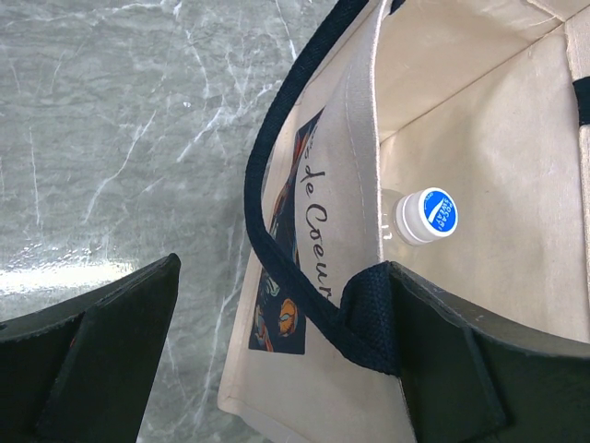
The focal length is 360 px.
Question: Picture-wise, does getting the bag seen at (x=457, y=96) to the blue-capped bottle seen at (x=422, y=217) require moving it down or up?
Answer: down

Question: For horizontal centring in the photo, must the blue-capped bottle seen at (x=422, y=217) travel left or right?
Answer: left

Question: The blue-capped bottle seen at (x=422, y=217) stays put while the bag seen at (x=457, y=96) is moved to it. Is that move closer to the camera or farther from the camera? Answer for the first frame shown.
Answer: closer

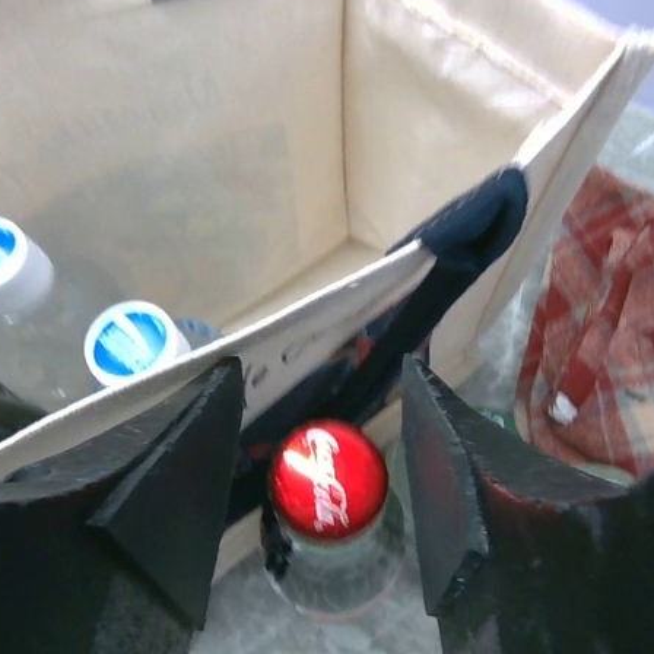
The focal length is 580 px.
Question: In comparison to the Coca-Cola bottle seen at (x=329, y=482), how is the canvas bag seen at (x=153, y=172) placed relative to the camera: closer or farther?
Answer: farther

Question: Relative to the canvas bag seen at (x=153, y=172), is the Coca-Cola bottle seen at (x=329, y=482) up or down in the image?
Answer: down

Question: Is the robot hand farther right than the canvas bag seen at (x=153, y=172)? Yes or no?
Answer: yes

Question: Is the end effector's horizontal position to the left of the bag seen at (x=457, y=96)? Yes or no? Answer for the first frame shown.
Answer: yes

